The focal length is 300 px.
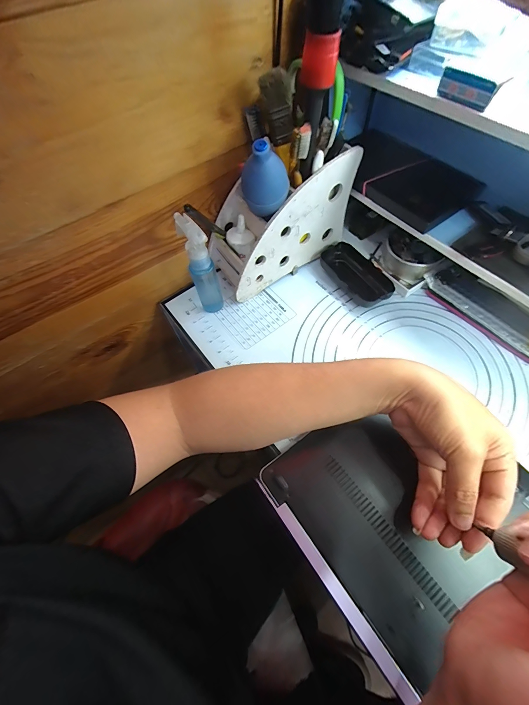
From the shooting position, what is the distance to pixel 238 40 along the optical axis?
27.6 cm

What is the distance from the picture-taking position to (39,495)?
0.663 feet

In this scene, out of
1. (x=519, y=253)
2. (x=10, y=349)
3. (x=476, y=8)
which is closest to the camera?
(x=476, y=8)

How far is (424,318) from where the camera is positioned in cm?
39.8

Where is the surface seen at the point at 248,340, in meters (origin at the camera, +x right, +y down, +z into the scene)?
(-0.021, -0.015, 0.396)

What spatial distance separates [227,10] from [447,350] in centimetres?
40.4

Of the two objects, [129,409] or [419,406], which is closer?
[419,406]

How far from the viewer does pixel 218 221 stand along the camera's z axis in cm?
39.3

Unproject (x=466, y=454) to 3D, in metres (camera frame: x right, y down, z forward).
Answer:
(0.151, 0.076, 0.227)

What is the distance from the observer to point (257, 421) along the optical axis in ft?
0.930

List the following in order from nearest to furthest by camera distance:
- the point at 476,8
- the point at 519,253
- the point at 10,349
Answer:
1. the point at 476,8
2. the point at 519,253
3. the point at 10,349

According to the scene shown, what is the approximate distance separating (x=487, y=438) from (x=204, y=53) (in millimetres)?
399

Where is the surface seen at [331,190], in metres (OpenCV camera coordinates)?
(0.079, -0.192, 0.360)

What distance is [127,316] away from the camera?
1.378 feet

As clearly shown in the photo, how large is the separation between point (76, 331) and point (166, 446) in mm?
212

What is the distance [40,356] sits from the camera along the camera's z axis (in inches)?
15.04

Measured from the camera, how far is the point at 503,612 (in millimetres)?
185

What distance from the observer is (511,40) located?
24.9 cm

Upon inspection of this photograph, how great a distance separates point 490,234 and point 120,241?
1.323ft

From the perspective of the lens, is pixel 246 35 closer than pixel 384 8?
No

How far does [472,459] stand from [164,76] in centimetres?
39.1

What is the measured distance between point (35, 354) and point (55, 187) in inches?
8.15
